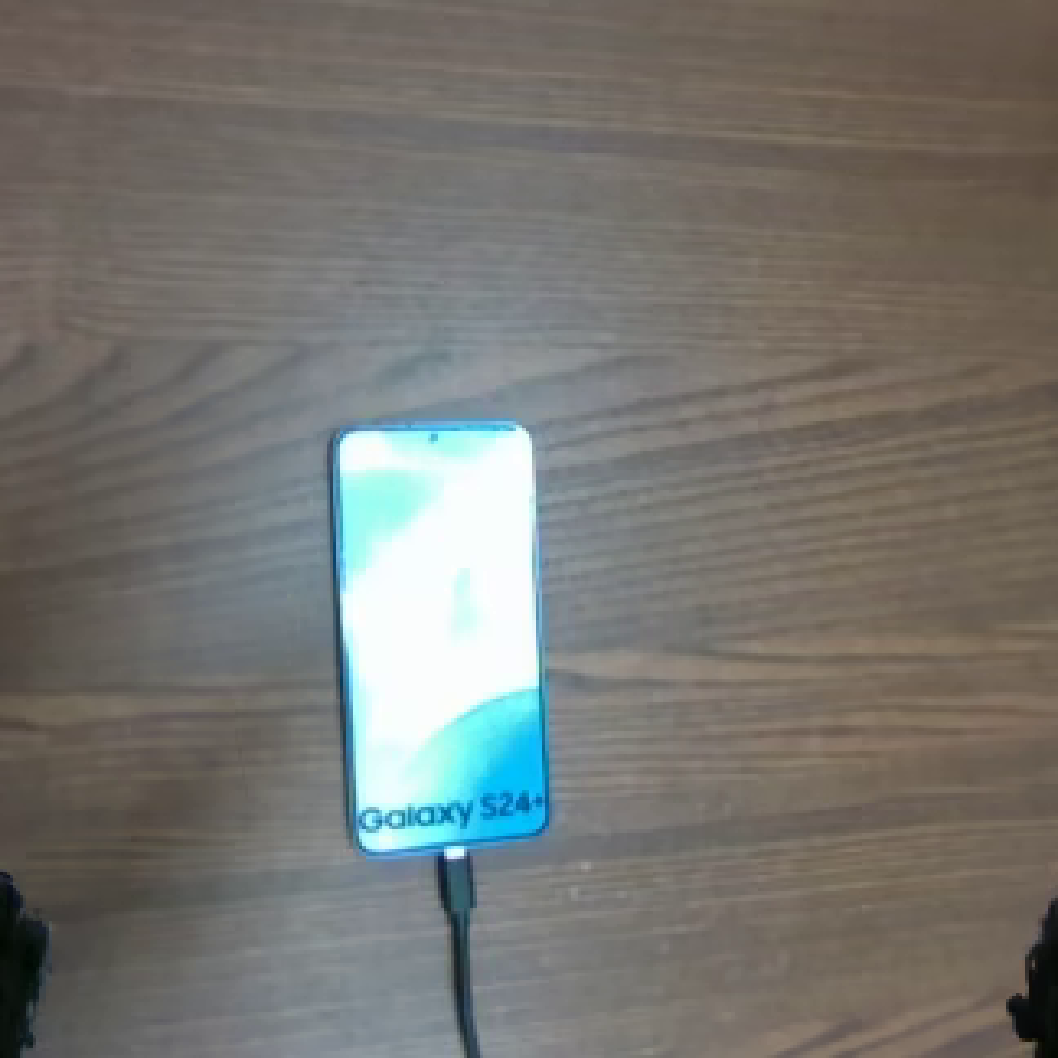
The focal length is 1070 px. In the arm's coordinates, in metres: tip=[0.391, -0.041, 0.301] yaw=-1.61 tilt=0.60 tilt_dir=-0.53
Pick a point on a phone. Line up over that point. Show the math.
Phone: at (429, 478)
Spot straight below the gripper: (292, 697)
Offset right in the picture ≈ 0.048 m
Offset up in the picture ≈ 0.082 m
Picture right, in the arm's axes = (cos(yaw), sin(yaw)) = (cos(-1.61), sin(-1.61)) = (-0.039, -0.999)
Picture up, in the arm's axes = (-sin(yaw), cos(yaw)) = (0.999, -0.039)
Move = offset right · picture right + offset up · picture up = 0.048 · (-0.039, -0.999) + 0.082 · (0.999, -0.039) = (0.080, -0.051) m
Target = tip + move = (0.391, -0.041) + (0.080, -0.051) = (0.471, -0.092) m
Length of the move = √(0.080² + (-0.051)²) = 0.095 m
Lined up before the move (within 0.02 m)? 0.095 ≥ 0.02, so no
